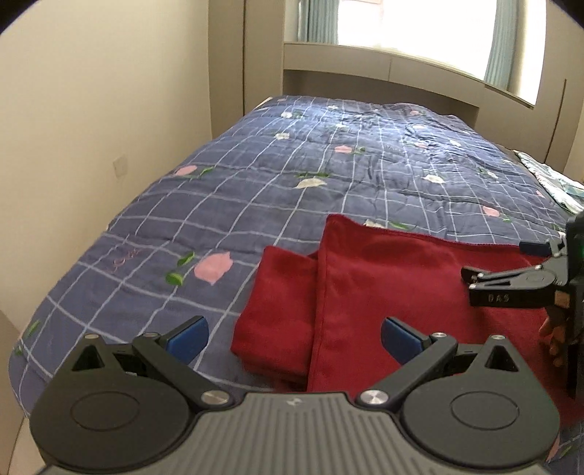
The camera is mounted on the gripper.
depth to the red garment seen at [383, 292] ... 25.7 cm
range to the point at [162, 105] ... 124.4 cm
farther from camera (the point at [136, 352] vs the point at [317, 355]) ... the point at [317, 355]
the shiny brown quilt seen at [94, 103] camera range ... not found
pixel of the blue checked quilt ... [256, 175]
